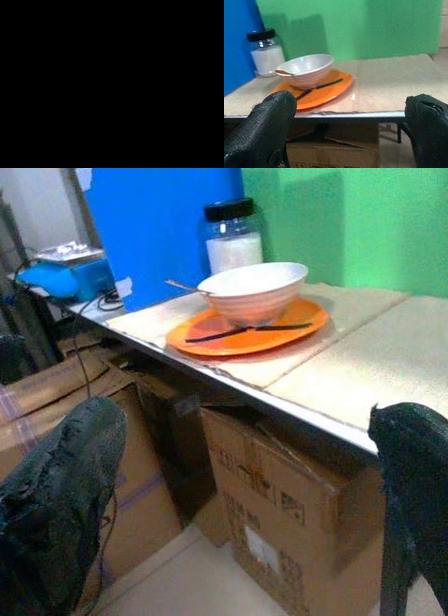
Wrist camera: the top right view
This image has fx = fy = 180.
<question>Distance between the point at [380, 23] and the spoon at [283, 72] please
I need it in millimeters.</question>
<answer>358 millimeters</answer>
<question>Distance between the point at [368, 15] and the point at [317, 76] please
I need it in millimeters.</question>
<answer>298 millimeters</answer>
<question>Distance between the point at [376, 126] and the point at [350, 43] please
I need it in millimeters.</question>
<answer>301 millimeters</answer>
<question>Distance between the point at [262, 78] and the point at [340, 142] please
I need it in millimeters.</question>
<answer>350 millimeters</answer>
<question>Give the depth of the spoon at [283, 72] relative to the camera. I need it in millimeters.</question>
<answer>476 millimeters</answer>
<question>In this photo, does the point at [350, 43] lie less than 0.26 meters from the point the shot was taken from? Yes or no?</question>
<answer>no</answer>
